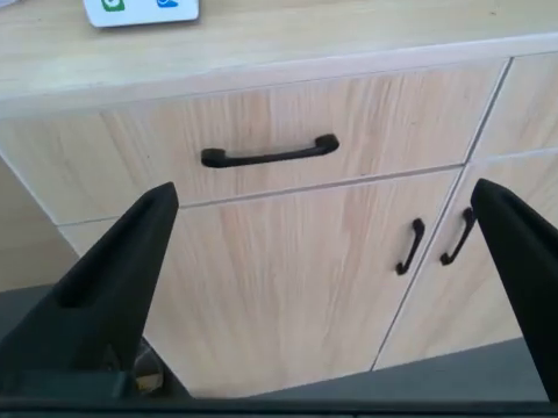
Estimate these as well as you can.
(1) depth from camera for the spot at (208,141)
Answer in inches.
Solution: 14.4 in.
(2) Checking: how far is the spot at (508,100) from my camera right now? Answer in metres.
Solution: 0.399 m.
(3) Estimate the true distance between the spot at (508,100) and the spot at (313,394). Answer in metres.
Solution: 0.872 m.
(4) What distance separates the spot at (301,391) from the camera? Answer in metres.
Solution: 1.010 m.
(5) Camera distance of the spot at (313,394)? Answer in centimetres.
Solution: 100.3 cm.
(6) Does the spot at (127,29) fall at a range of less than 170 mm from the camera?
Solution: Nope.
